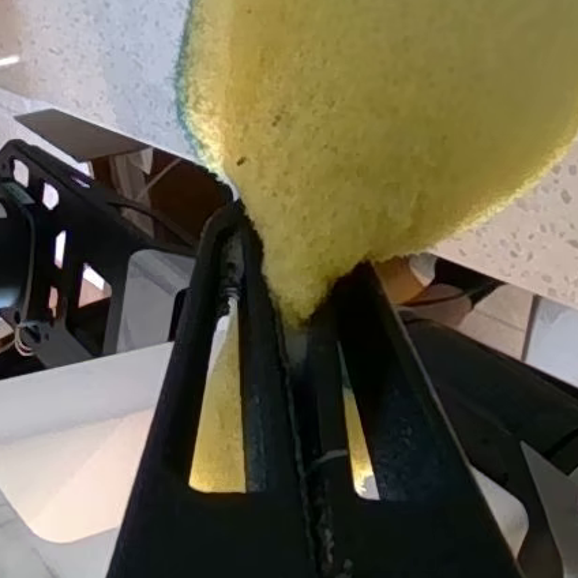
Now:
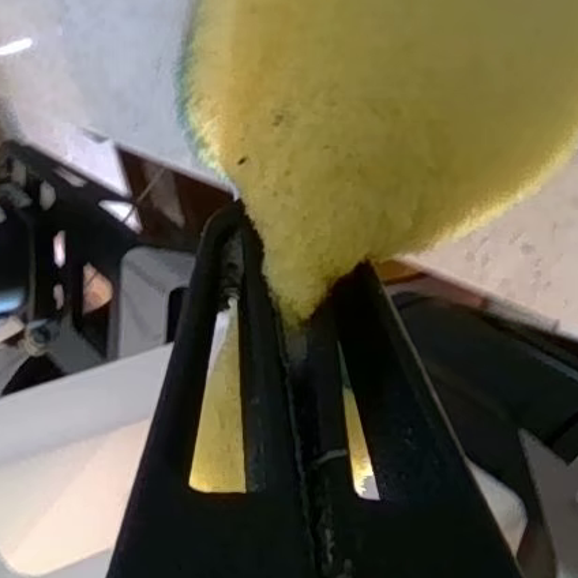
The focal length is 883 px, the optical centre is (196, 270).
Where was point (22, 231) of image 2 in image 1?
[24, 228]
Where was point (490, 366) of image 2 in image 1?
[485, 386]
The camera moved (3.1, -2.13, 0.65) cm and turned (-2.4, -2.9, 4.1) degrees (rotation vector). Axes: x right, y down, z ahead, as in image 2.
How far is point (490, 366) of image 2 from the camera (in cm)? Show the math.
In image 1: (485, 386)
Lens distortion: small
With the camera's turn undone = (485, 386) rotated by (2.4, 2.9, -4.1) degrees = (540, 328)
Disparity in x = 540 - 490 = 50 px
Pixels from centre = 540 - 196 = 344 px
Depth = (focal length * move right - pixels from centre * move ahead) / disparity = (883 * 3.1 - 344 * 0.65) / 50 = (2737.3 - 223.6) / 50 = 2513.7 / 50 = 50.3 cm
